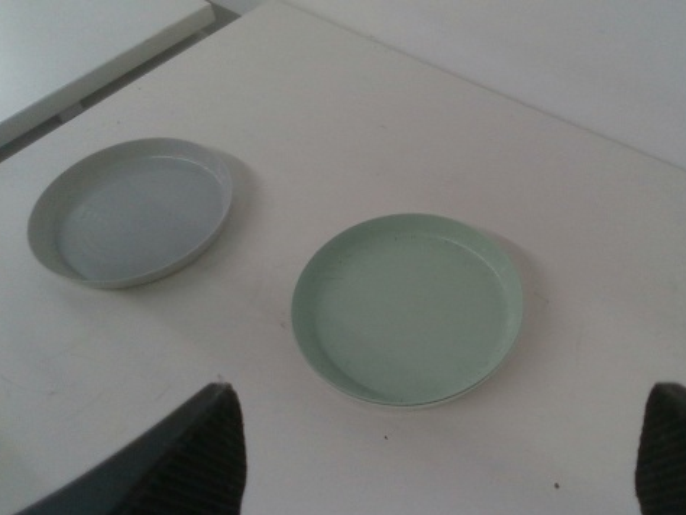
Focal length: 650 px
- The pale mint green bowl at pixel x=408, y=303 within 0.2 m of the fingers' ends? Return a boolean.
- false
